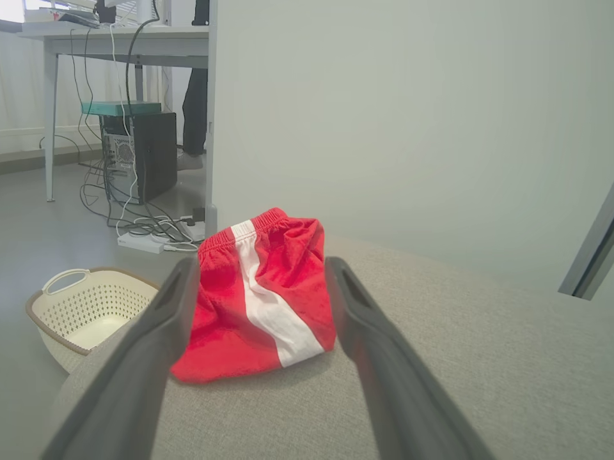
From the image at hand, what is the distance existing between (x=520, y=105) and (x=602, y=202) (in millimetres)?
255

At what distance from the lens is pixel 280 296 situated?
0.249m

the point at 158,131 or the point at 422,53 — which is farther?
the point at 158,131

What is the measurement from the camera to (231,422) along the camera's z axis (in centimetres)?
22.3

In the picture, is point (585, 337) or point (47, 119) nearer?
point (585, 337)

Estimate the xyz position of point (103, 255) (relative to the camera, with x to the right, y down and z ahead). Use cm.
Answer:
(-77.3, 9.8, 110.8)

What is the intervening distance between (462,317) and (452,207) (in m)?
0.462

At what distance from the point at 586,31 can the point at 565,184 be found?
0.925 feet

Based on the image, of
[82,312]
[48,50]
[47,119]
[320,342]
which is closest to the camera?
[320,342]

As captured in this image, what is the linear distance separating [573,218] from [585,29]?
35.7 cm

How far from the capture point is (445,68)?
701 millimetres

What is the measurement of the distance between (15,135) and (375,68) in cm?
226.8

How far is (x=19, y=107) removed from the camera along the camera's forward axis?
1776 millimetres

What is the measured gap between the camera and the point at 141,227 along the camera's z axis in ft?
4.460

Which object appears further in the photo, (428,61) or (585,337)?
(428,61)

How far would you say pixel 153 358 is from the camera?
6.5 centimetres

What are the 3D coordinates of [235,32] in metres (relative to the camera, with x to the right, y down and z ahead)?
(-0.188, -0.519, 0.821)

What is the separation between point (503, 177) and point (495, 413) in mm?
600

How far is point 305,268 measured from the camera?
30.8 centimetres

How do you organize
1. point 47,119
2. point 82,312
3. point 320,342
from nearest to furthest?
1. point 320,342
2. point 82,312
3. point 47,119

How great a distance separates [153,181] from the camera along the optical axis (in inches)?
63.10

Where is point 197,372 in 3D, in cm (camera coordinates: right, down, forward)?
(-8.8, 11.6, 24.2)

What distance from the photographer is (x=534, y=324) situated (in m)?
0.381
